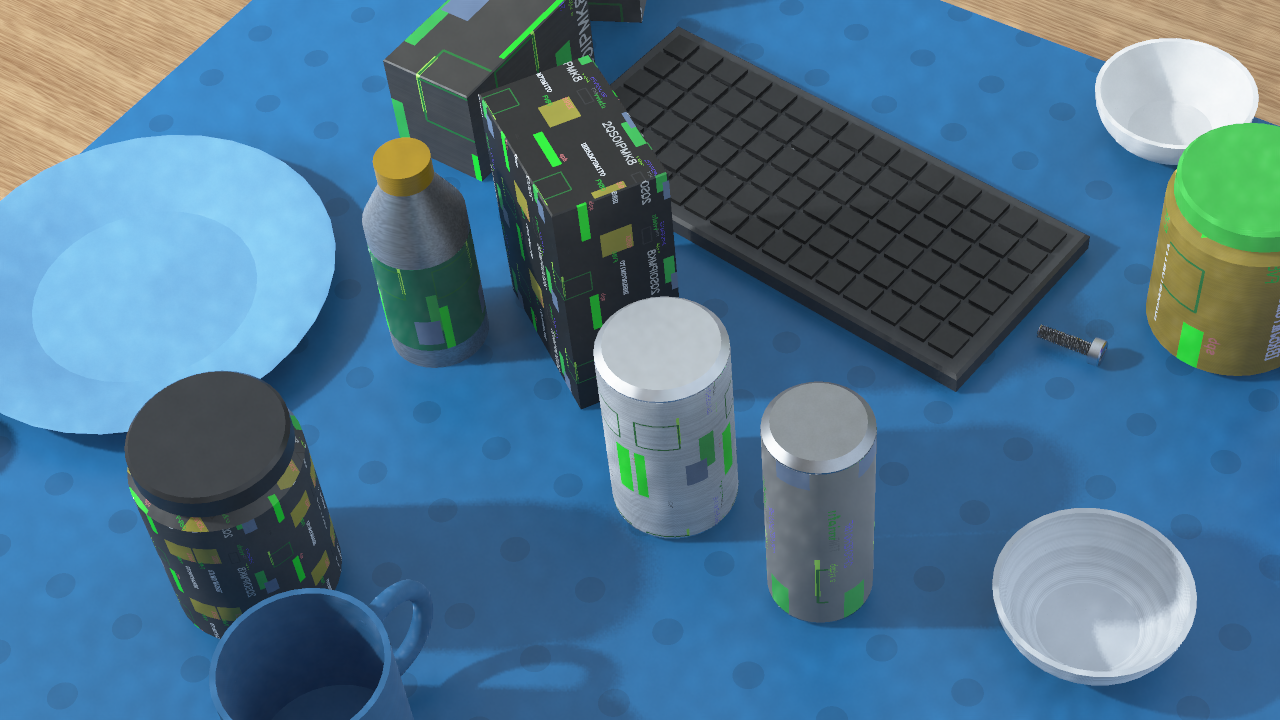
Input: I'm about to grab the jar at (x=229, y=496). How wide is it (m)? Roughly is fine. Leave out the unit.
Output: 0.08
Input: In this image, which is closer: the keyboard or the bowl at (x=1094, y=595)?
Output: bowl
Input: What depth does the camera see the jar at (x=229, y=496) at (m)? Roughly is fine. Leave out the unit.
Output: 0.97
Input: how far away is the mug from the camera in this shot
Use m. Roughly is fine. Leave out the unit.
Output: 1.02
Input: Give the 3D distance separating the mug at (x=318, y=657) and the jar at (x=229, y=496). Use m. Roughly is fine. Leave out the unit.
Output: 0.10
